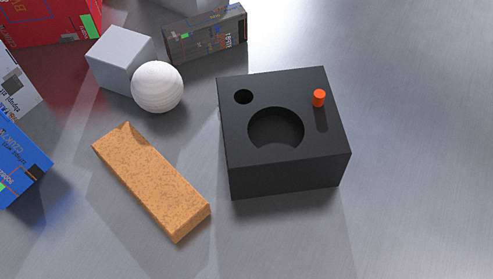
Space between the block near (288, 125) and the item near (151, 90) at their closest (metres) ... 0.029 m
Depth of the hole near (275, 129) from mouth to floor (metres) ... 0.010 m
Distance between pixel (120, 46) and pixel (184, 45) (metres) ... 0.052 m
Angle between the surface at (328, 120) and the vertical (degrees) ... 90 deg
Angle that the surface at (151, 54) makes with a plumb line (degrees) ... 0 deg
